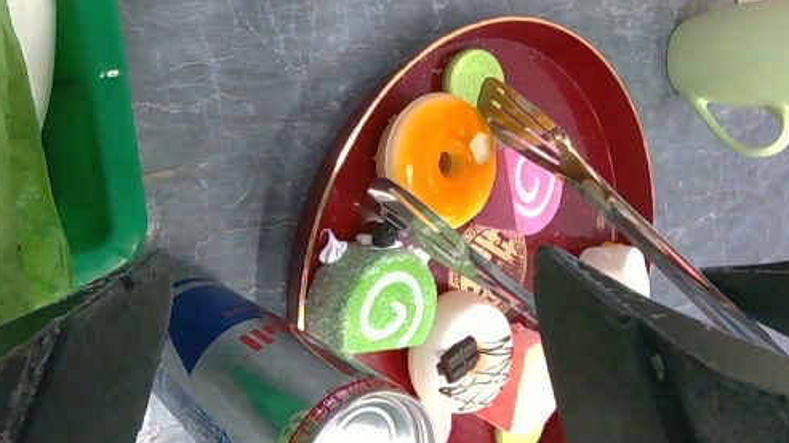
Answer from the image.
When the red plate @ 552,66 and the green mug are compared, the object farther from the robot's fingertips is the green mug.
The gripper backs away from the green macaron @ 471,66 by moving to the left.
